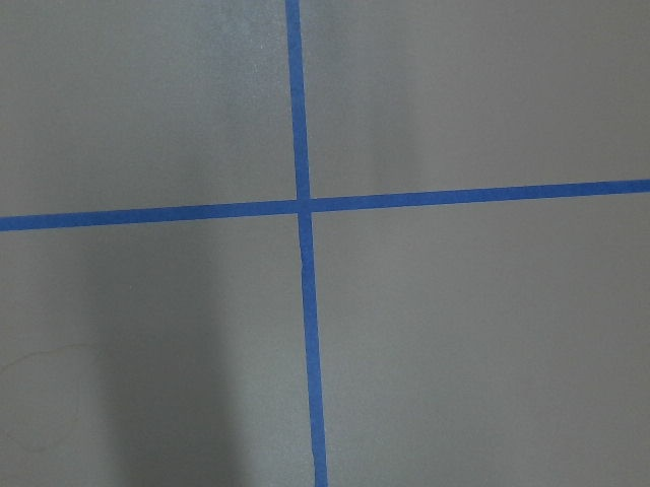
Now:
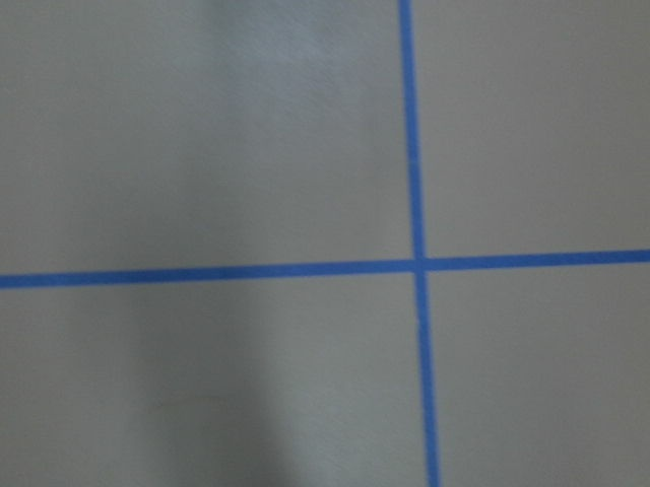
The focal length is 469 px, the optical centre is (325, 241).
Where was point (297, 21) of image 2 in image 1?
out of view
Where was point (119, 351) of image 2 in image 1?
out of view
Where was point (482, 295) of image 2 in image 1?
[368, 237]
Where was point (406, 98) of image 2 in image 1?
[289, 33]
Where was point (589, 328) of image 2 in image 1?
[477, 270]
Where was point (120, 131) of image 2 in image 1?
out of view
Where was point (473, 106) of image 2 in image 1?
[359, 41]
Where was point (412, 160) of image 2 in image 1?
[295, 98]
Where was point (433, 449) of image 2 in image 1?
[317, 394]
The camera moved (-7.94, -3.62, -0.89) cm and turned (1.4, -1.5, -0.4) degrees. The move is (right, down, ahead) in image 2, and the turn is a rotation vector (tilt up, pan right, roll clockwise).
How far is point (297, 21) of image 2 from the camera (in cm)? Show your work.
Match in image 1: out of view, so can't triangulate
Estimated depth ~ 35.8 cm
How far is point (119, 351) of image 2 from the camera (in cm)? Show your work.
Match in image 1: out of view, so can't triangulate
Estimated depth ~ 34.5 cm
